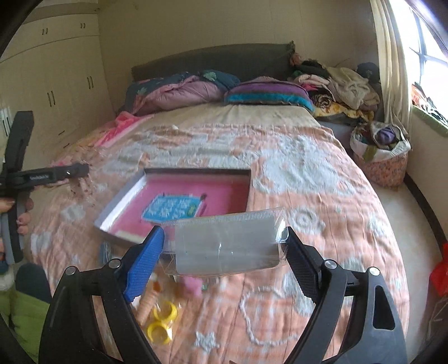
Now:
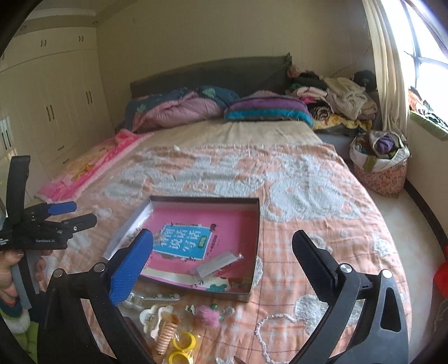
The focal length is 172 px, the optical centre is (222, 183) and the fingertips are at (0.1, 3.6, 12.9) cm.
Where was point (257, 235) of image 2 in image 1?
[246, 204]
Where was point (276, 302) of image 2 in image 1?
[263, 274]
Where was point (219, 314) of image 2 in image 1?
[202, 283]
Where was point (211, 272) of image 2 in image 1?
[197, 241]
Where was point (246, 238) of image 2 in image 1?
[235, 208]
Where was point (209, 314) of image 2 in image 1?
[191, 282]
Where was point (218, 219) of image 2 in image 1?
[209, 190]
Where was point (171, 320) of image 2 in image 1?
[152, 287]
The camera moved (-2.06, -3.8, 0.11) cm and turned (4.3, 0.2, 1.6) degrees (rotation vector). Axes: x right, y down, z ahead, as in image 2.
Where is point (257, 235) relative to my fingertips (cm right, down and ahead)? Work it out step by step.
Same point in image 1: (246, 204)
Lens distortion: too large to triangulate
Estimated depth: about 31.3 cm
Right of the camera: about 6.6 cm
Down from the camera: about 9.8 cm
Offset = (right, down, depth) - fingertips = (6.6, 9.8, 31.3) - (0.1, 3.6, 12.9) = (6.5, 6.2, 18.4) cm
Would closing now pinch that exact spot? no
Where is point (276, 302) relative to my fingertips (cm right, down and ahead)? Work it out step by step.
Same point in image 1: (263, 274)
Lens distortion: too large to triangulate
Estimated depth: about 21.4 cm
Right of the camera: about 8.5 cm
Down from the camera: about 18.8 cm
Offset = (right, down, depth) - fingertips = (8.5, 18.8, 21.4) - (0.1, 3.6, 12.9) = (8.4, 15.2, 8.5) cm
Would closing now pinch that exact spot? no
